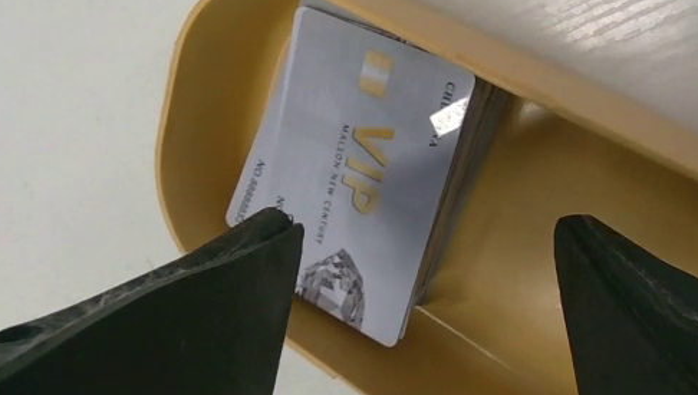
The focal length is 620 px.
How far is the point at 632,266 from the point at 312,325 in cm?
11.5

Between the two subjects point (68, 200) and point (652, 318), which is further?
point (68, 200)

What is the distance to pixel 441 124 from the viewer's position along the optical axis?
0.156 metres

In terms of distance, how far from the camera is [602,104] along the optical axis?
0.473 ft

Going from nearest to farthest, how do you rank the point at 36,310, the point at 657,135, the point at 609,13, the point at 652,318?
the point at 652,318, the point at 657,135, the point at 609,13, the point at 36,310

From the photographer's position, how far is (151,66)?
0.839 ft

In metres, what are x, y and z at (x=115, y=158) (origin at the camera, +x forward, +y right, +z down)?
(0.282, -0.099, -0.017)

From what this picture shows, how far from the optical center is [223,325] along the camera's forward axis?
105mm

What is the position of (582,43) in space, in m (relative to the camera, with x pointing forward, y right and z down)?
(0.161, 0.064, -0.042)

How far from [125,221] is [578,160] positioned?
7.98 inches

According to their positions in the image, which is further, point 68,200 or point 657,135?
point 68,200

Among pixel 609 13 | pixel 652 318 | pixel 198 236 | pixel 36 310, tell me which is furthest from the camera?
pixel 36 310

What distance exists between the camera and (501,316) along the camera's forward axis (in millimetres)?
194

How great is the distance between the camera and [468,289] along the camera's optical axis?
0.649 feet

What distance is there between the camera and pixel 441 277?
0.202 m

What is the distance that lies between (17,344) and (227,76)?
13.7cm

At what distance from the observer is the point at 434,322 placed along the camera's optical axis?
8.14 inches

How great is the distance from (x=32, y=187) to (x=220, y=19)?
0.607 ft

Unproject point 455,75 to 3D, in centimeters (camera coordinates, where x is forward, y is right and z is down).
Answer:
(15.0, 2.7, -3.0)

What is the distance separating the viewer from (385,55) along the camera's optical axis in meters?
0.159

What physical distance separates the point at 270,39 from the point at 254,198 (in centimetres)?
5.2

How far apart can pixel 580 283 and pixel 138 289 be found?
82mm

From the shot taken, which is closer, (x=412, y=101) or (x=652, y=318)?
(x=652, y=318)
